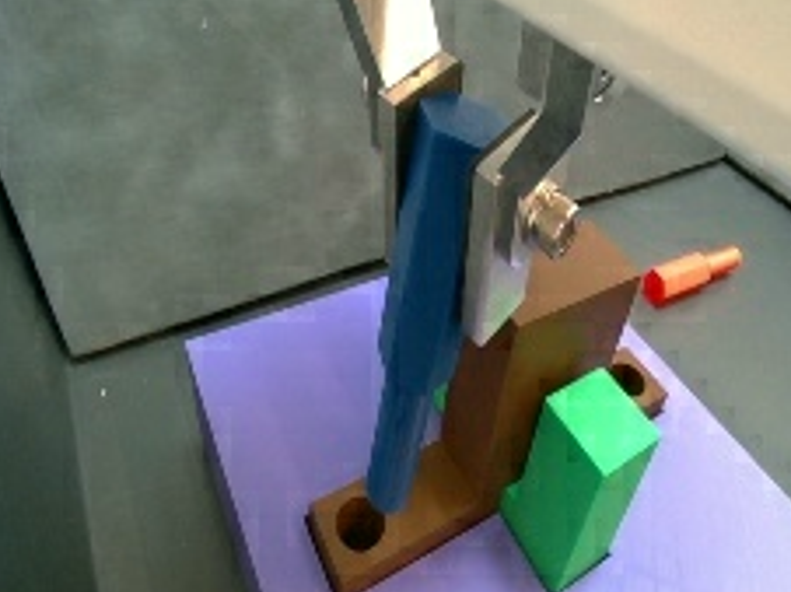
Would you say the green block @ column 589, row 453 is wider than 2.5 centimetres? yep
